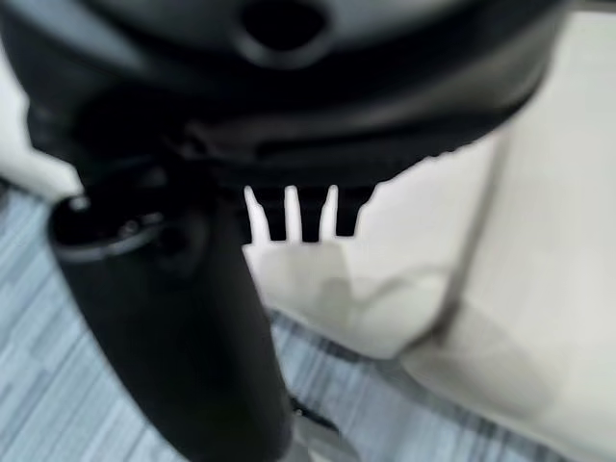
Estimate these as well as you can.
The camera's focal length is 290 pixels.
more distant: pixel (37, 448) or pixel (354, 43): Pixel (37, 448)
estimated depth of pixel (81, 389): 71.8 cm
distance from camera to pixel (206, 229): 6.9 cm
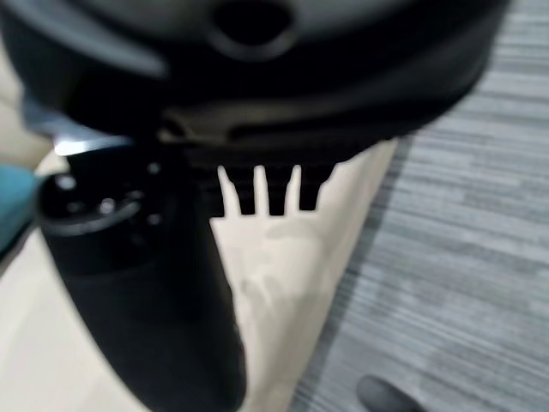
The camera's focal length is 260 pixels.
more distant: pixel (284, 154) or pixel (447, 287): Pixel (447, 287)
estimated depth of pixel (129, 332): 7.2 cm
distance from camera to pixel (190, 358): 8.1 cm
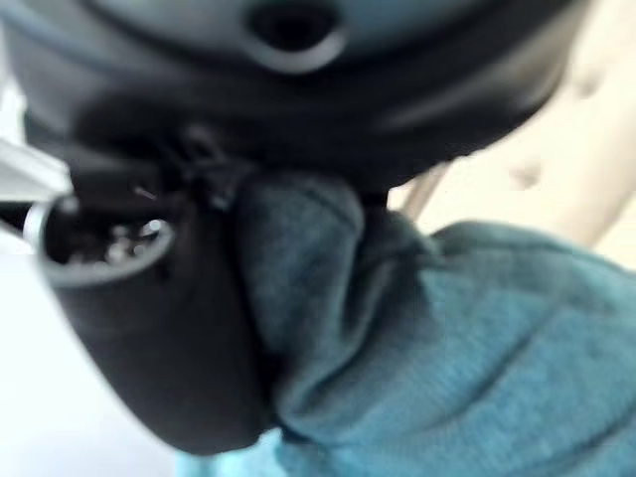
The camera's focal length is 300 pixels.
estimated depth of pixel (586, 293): 8.0 cm
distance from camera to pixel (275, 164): 6.8 cm
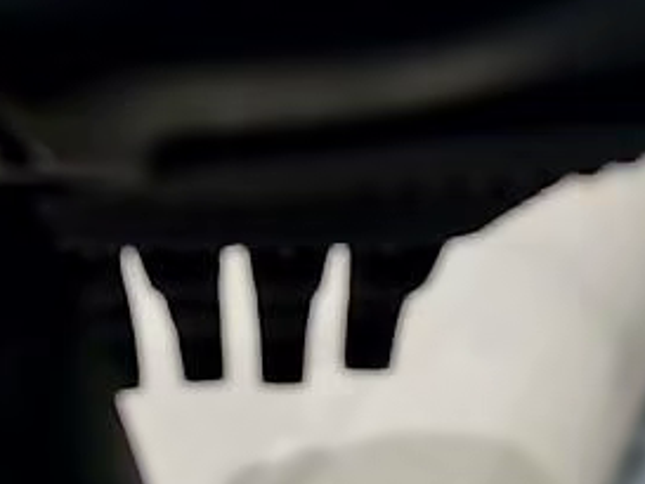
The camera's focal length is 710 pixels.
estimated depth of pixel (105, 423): 8.0 cm
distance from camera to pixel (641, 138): 6.5 cm
